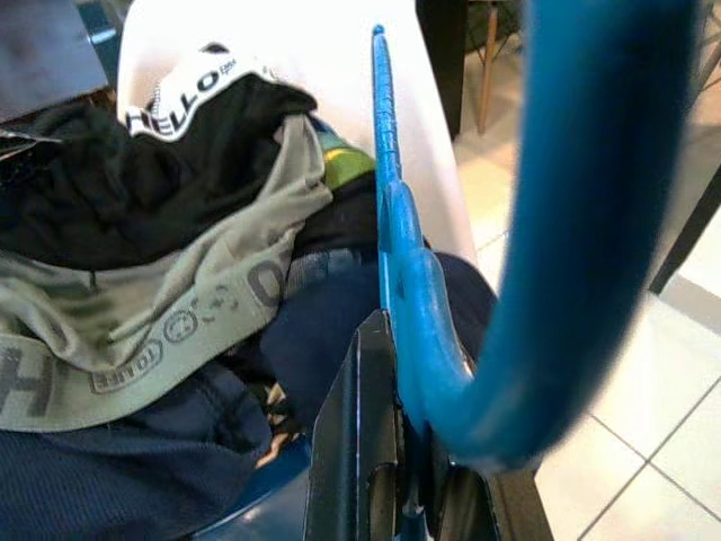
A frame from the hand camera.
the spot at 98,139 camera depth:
10.5 inches
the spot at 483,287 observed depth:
9.2 inches
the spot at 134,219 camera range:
9.5 inches
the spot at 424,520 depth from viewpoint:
2.8 inches
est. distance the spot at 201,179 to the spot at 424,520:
9.1 inches
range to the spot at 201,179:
10.2 inches
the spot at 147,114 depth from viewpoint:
11.7 inches
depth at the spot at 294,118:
10.7 inches
